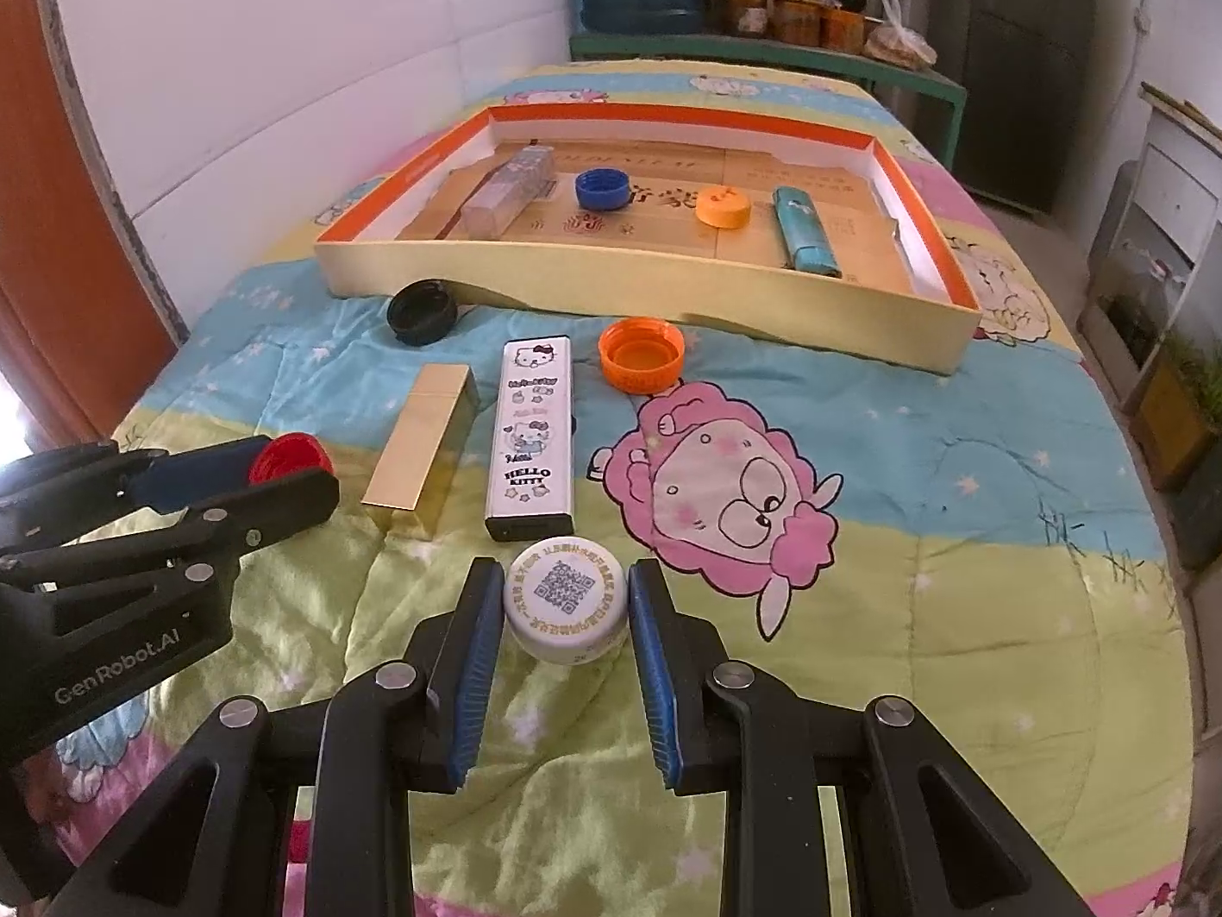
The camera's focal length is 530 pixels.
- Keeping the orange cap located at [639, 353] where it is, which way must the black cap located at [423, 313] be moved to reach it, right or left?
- right
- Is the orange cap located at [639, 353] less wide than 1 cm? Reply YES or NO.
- NO
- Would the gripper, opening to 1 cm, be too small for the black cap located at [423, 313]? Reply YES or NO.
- YES
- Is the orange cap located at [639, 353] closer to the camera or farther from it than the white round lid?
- farther
